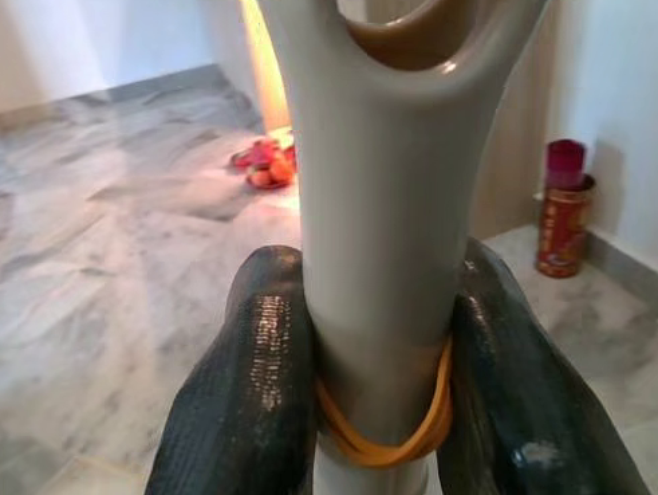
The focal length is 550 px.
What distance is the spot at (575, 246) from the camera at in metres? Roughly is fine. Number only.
1.21
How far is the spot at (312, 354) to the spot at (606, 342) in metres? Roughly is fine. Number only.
1.17
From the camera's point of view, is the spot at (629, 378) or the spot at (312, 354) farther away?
spot at (629, 378)
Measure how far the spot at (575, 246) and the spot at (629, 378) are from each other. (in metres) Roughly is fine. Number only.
0.32
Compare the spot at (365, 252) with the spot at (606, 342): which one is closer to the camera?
spot at (365, 252)
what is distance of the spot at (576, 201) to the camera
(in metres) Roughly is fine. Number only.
1.14
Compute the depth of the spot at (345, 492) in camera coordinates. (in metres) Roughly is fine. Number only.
0.09
